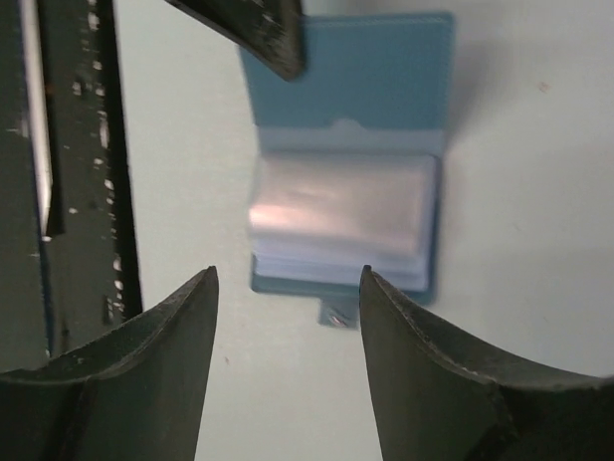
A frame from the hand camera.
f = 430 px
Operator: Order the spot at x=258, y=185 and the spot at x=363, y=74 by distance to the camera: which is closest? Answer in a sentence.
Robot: The spot at x=363, y=74 is closer to the camera.
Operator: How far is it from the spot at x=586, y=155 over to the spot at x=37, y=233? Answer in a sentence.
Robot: I get 33.9cm.
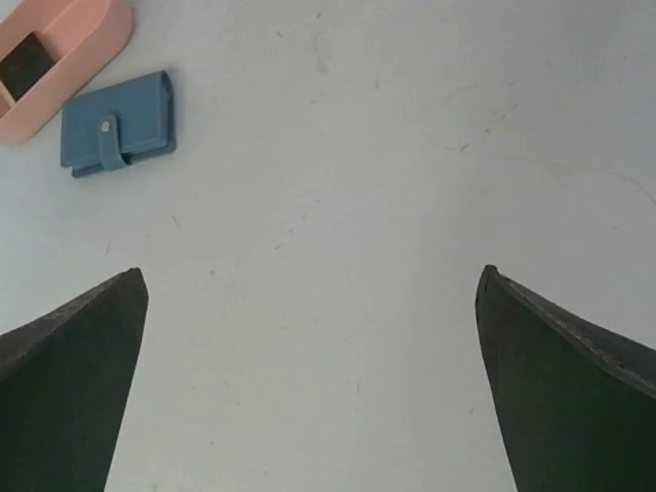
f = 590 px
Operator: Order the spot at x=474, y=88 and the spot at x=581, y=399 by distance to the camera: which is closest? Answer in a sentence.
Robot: The spot at x=581, y=399 is closer to the camera.
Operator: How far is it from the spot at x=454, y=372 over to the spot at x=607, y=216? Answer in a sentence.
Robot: I get 14.2cm.
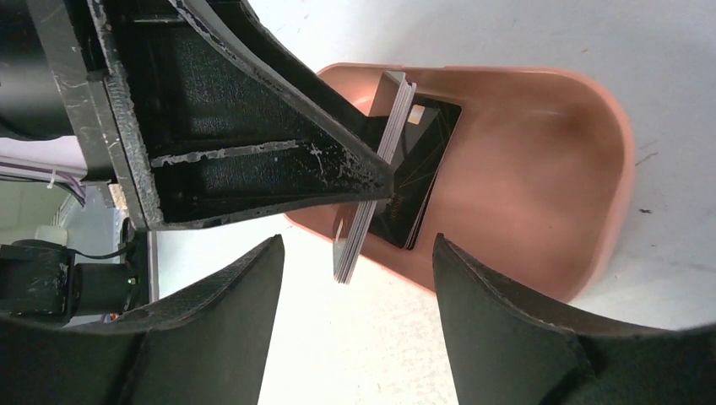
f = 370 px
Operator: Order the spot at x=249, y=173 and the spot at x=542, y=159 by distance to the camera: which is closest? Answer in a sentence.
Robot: The spot at x=249, y=173 is closer to the camera.
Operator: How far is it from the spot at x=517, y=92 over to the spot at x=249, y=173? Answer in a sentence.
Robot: I get 12.6cm.
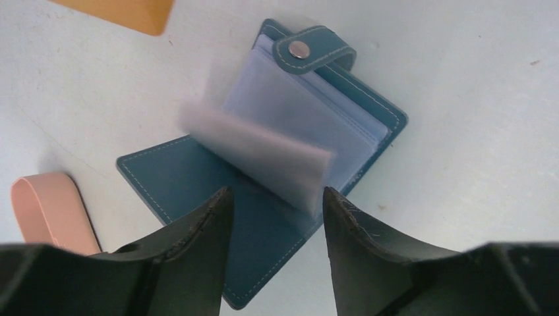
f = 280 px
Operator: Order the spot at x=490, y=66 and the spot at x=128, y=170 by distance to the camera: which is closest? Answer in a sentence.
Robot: The spot at x=490, y=66 is closer to the camera.
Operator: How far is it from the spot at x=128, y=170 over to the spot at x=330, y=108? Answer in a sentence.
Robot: I get 11.4cm.
